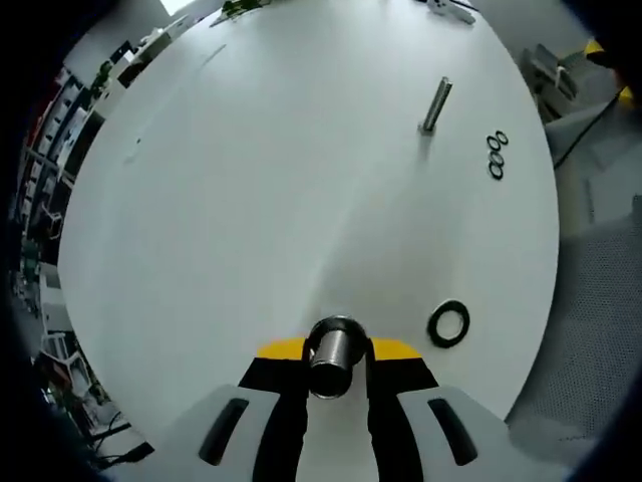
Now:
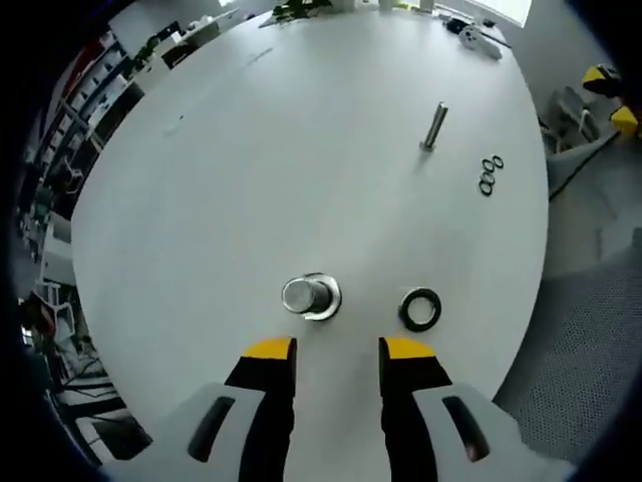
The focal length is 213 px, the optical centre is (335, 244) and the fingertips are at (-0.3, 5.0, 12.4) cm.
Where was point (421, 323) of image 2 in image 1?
[449, 338]
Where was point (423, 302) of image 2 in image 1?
[452, 315]
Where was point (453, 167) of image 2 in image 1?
[456, 149]
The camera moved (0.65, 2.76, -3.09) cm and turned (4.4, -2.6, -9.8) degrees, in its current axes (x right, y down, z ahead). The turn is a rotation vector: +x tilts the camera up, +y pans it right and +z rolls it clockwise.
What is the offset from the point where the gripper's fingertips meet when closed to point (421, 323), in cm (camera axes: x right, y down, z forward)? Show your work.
Same point in image 1: (449, 338)
Lens distortion: too large to triangulate
Estimated depth: about 15.1 cm
Right of the camera: about 6.9 cm
Down from the camera: about 6.3 cm
Offset = (right, down, depth) - fingertips = (6.9, 6.3, 15.1) - (-0.3, 5.0, 12.4) = (7.2, 1.3, 2.7) cm
Would the fingertips close on that exact spot? no
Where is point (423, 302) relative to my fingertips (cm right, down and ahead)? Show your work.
Same point in image 1: (452, 315)
Lens distortion: too large to triangulate
Estimated depth: about 15.7 cm
Right of the camera: about 7.1 cm
Down from the camera: about 4.7 cm
Offset = (right, down, depth) - fingertips = (7.1, 4.7, 15.7) - (-0.3, 5.0, 12.4) = (7.4, -0.3, 3.3) cm
Would the fingertips close on that exact spot? no
